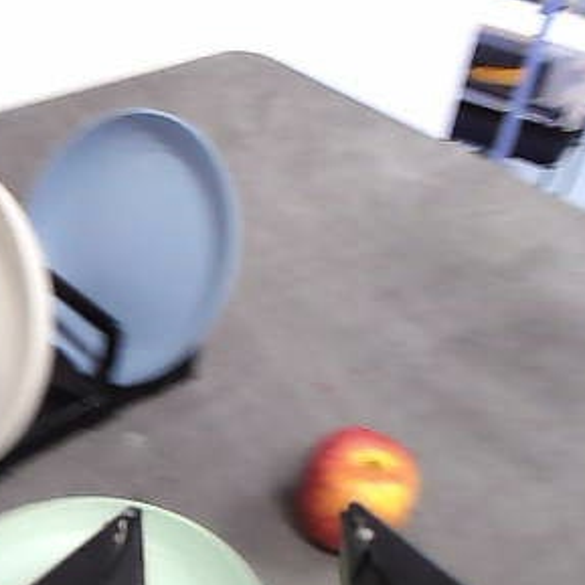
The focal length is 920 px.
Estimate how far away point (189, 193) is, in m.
0.649
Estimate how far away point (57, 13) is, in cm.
99.1
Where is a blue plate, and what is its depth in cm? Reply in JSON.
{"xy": [132, 209], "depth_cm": 67.4}
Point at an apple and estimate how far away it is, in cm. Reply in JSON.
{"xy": [361, 466], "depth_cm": 56.6}
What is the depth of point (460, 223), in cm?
94.6
